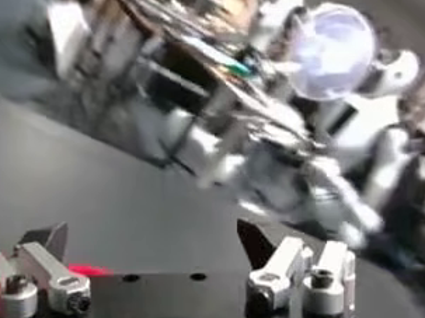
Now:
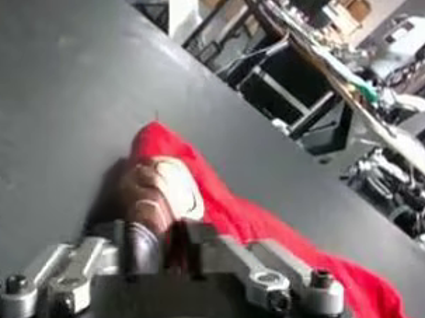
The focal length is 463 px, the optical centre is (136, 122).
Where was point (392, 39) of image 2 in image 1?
[260, 14]
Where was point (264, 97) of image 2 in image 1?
[167, 89]
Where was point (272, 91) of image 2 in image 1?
[173, 83]
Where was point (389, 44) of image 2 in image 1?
[259, 19]
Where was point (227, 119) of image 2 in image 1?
[7, 144]
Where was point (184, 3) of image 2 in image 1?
[67, 19]
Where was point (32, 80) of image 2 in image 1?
out of view
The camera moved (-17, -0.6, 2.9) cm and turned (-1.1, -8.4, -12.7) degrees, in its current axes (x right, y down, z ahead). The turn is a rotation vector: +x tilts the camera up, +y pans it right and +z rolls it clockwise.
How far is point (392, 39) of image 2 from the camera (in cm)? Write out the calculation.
In image 1: (260, 14)
Lens distortion: small
Corrected for the turn = (260, 14) rotated by (1.1, 8.4, 12.7) degrees = (360, 38)
Parallax in x = 360 - 392 = -32 px
Pixels from centre = 360 - 136 = 224 px
Depth = (focal length × move right - pixels from centre × move ahead) / parallax = (463 × (-17) - 224 × 2.9) / (-32) = (-7871 - 649.6) / (-32) = -8520.6 / (-32) = 266.3 cm
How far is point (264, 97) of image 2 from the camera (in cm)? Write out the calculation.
In image 1: (167, 89)
Lens distortion: small
Corrected for the turn = (167, 89) rotated by (1.1, 8.4, 12.7) degrees = (244, 95)
Parallax in x = 244 - 264 = -20 px
Pixels from centre = 244 - 136 = 108 px
Depth = (focal length × move right - pixels from centre × move ahead) / parallax = (463 × (-17) - 108 × 2.9) / (-20) = (-7871 - 313.2) / (-20) = -8184.2 / (-20) = 409.2 cm
